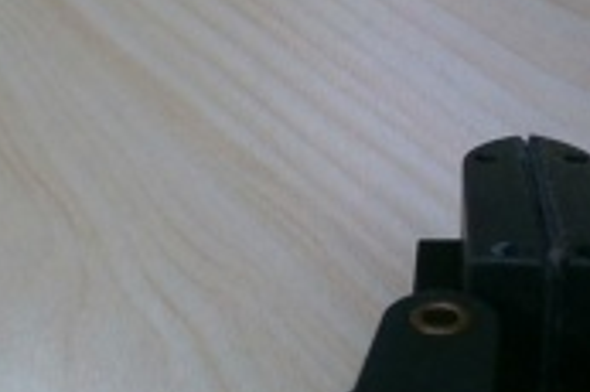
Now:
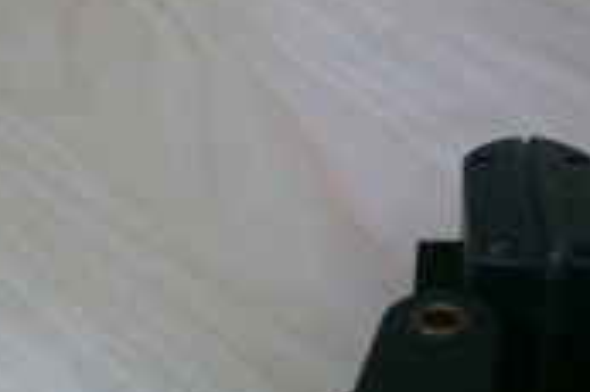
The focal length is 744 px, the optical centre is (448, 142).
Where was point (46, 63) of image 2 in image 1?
[41, 389]
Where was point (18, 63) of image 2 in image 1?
[9, 387]
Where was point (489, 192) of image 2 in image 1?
on the gripper
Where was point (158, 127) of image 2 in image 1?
out of view
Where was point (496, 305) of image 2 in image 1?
on the gripper
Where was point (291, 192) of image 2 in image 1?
out of view
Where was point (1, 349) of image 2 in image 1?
out of view
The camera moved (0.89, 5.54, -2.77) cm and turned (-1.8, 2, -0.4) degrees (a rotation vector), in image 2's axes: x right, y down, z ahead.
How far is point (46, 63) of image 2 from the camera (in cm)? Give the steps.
Same point in image 1: (41, 389)
Lens distortion: small
With the camera's turn undone = (41, 389) rotated by (1.8, -2, 0.4) degrees = (9, 365)
Disparity in y = 365 - 63 = 302 px
Pixels from centre = 365 - 142 = 223 px
Depth = (focal length * move down - pixels from centre * move ahead) / disparity = (744 * 5.54 - 223 * (-2.77)) / 302 = (4121.76 - (-617.71)) / 302 = 4739.47 / 302 = 15.7 cm
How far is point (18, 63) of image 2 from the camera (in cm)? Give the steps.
Same point in image 1: (9, 387)
Lens distortion: small
With the camera's turn undone = (9, 387) rotated by (1.8, -2, 0.4) degrees = (-24, 363)
Disparity in y = 363 - 63 = 300 px
Pixels from centre = 363 - 142 = 221 px
Depth = (focal length * move down - pixels from centre * move ahead) / disparity = (744 * 5.54 - 221 * (-2.77)) / 300 = (4121.76 - (-612.17)) / 300 = 4733.93 / 300 = 15.8 cm
